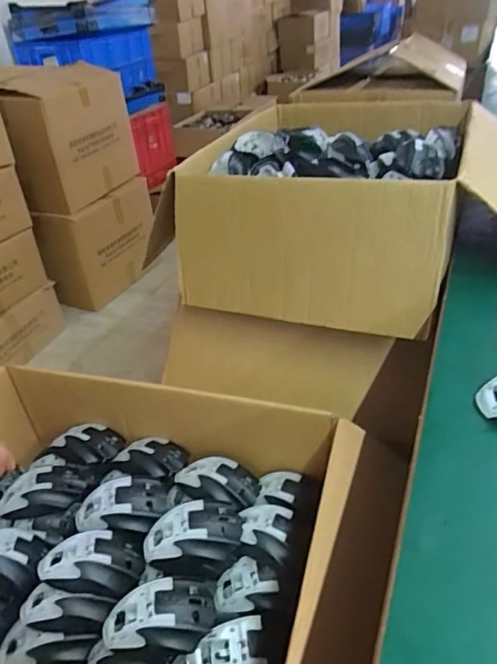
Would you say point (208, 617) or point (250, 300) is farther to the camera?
point (250, 300)

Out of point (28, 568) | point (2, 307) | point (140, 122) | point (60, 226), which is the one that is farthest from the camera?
point (140, 122)

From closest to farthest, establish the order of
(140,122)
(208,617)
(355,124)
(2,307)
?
(208,617) → (355,124) → (2,307) → (140,122)

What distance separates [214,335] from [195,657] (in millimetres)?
452

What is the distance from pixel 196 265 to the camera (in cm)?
71.4

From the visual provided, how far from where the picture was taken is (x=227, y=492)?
2.078 ft

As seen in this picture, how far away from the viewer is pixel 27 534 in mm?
631

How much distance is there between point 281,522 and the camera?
0.597 m

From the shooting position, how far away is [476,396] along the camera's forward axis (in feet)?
1.418

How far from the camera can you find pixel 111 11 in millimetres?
1968

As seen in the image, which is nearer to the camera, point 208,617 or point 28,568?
point 208,617

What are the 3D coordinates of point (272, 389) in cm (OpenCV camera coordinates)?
(4.0, 9.5, 80.3)

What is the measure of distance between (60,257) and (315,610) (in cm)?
174.8

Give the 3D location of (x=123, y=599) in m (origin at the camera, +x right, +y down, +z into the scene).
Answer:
(-0.136, 0.291, 0.531)

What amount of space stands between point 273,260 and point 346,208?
11.7 centimetres

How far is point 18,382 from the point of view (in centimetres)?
71.8

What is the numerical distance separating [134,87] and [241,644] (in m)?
2.398

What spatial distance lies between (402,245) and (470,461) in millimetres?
294

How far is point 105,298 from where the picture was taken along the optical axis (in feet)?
6.693

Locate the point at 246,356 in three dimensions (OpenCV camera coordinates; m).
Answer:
(-0.003, 0.041, 0.797)

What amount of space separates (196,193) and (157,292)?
1.375 m

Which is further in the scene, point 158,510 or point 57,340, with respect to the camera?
point 57,340

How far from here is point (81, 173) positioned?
1765mm
